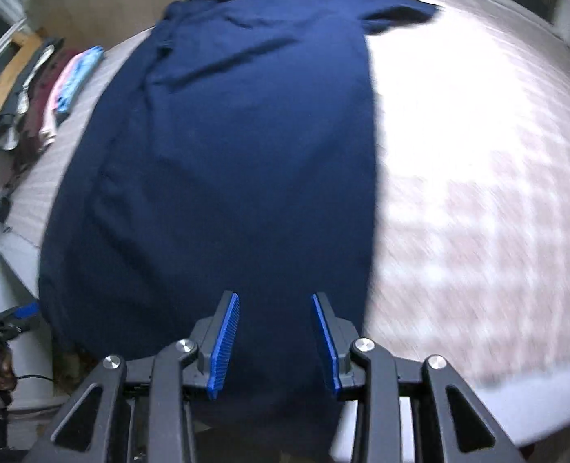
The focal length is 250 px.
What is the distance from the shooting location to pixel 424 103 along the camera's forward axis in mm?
164

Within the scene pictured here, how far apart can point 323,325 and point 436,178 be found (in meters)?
0.128

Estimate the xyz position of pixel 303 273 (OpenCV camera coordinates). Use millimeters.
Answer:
(11, 26, 150)

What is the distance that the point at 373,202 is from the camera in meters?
0.154

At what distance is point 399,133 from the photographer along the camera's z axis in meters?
0.162

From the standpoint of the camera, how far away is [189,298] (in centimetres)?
16.0

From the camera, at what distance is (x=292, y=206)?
0.536 ft

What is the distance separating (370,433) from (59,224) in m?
0.359

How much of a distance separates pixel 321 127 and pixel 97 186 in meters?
0.240

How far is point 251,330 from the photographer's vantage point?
146 mm

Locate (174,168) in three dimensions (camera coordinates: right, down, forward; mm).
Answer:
(-94, -54, 195)

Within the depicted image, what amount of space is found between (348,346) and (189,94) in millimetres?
260

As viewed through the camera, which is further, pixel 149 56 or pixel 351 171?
pixel 149 56

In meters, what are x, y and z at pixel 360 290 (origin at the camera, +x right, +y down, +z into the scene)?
(0.045, 0.034, 0.141)

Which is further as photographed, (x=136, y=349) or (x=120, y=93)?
(x=120, y=93)

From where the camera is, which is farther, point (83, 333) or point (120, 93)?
point (120, 93)

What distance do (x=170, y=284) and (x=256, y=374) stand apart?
0.088 meters

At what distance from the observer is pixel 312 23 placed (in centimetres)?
21.7

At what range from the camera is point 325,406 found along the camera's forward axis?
4.90 inches

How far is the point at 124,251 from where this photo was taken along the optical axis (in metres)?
0.185

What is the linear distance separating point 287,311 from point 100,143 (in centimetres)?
29.8
